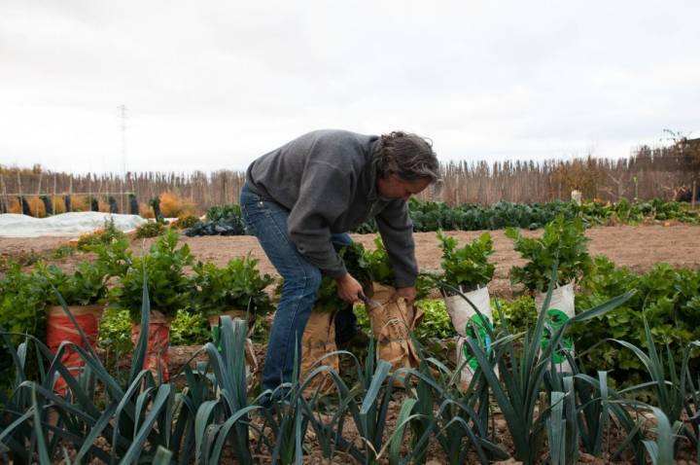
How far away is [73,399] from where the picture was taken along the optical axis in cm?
187

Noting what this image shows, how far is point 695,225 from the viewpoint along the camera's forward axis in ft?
41.6

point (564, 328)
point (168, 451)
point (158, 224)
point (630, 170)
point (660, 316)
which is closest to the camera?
point (168, 451)

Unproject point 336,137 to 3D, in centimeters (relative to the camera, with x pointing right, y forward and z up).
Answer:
(-6, 271, 41)

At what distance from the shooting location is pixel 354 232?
1228cm

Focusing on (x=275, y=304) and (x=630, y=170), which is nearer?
(x=275, y=304)

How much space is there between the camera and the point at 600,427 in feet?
5.84

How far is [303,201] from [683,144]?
20.5 metres

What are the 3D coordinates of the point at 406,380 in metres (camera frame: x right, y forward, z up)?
(0.16, 1.72, -0.41)

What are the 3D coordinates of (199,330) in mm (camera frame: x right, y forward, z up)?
(-1051, 4352, -684)

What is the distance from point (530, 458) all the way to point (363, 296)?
4.20ft

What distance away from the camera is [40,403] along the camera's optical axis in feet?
5.34

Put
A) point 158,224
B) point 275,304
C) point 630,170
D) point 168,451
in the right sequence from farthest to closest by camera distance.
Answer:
1. point 630,170
2. point 158,224
3. point 275,304
4. point 168,451

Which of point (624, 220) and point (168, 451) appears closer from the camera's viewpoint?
point (168, 451)

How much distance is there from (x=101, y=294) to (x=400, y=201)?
5.12ft

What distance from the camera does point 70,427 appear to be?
170cm

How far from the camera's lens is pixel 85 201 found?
21781 mm

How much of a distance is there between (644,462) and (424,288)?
1.59 meters

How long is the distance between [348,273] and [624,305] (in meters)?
1.31

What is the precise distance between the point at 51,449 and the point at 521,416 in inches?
51.7

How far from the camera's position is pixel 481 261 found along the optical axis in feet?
10.2

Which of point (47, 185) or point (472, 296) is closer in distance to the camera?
point (472, 296)

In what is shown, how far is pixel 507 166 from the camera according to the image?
20.3 meters
